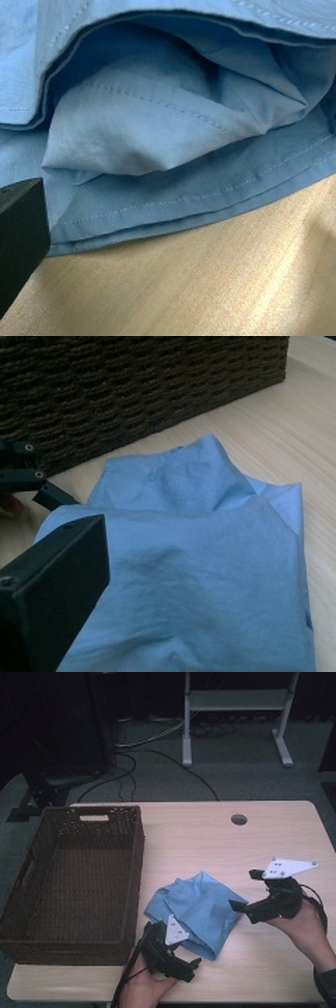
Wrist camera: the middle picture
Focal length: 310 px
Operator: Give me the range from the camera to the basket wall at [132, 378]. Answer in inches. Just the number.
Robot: 11.5
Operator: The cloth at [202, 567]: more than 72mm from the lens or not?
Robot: Yes.
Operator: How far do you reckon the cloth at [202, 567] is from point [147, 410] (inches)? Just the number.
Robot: 8.2
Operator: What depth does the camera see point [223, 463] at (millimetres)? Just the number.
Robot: 234
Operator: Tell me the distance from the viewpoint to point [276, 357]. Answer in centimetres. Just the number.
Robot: 34.9
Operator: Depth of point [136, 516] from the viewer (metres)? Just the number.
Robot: 0.186
